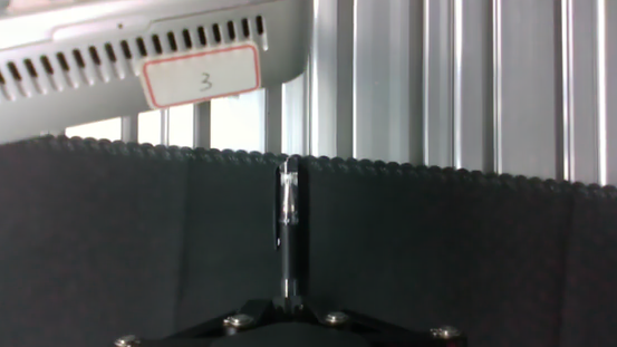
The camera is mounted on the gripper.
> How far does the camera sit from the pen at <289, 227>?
~27.4 cm
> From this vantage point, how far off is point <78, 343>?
~27.3 cm
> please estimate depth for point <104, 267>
~27.4 cm
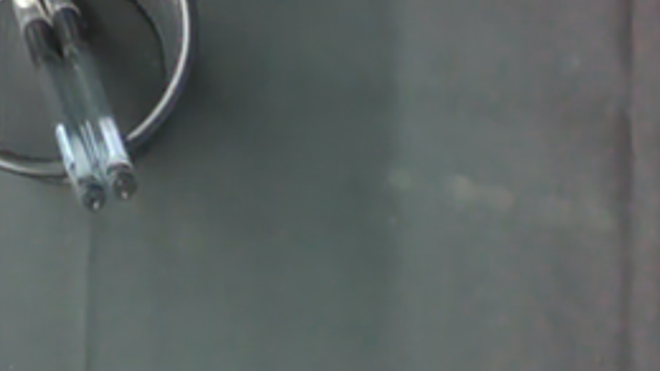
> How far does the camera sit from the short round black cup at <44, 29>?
~38.9 cm
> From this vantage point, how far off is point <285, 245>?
~43.8 cm
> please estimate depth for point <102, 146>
~32.4 cm
